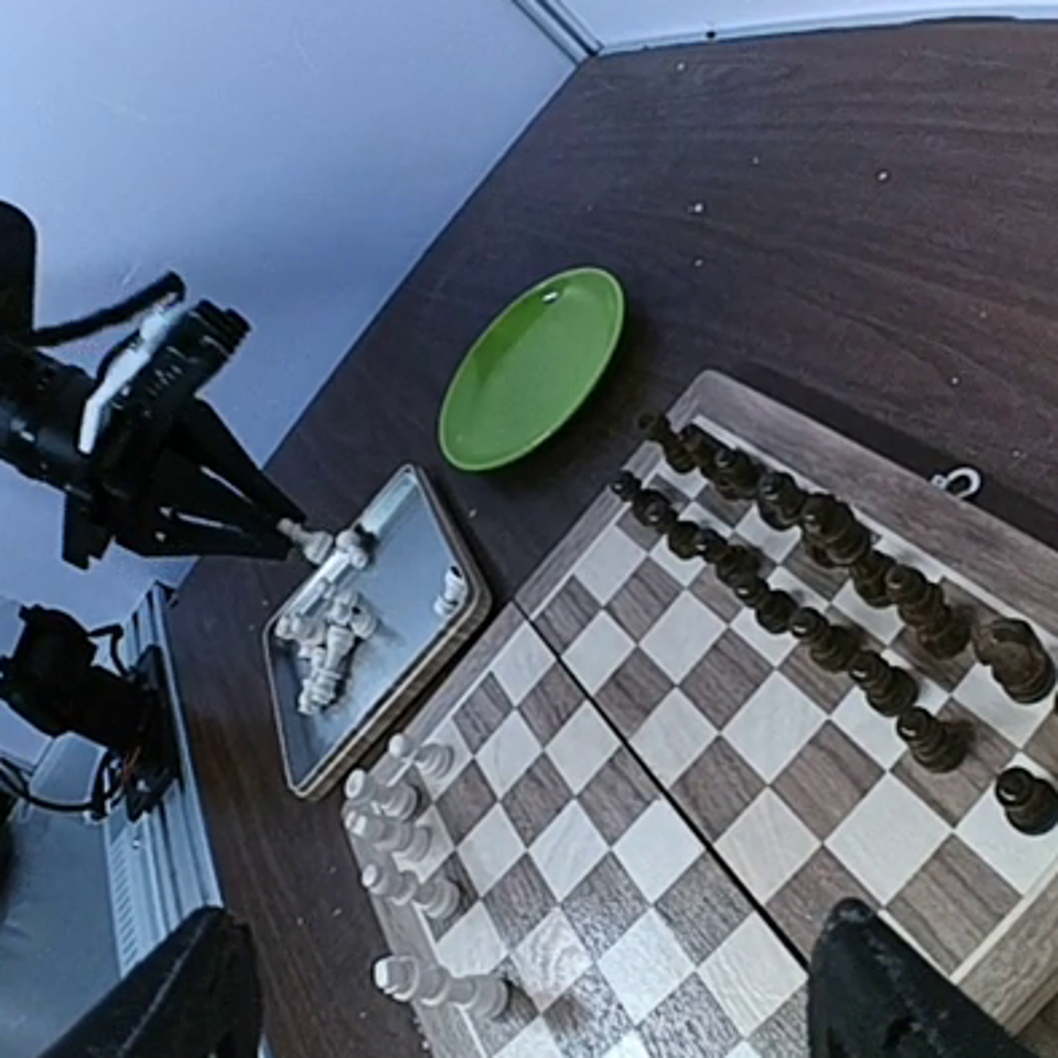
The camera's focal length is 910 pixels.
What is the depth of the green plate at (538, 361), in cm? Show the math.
True size ≈ 15.0 cm
Edge pixels: (445, 456), (616, 285)
Size in pixels = √((616 − 445)² + (456 − 285)²) = 242 px
Depth = focal length × true size / size in pixels = 910 × 15.0 / 242 = 56.4 cm
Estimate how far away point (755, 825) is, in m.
0.273
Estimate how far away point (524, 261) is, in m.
0.692
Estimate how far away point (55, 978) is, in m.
0.611
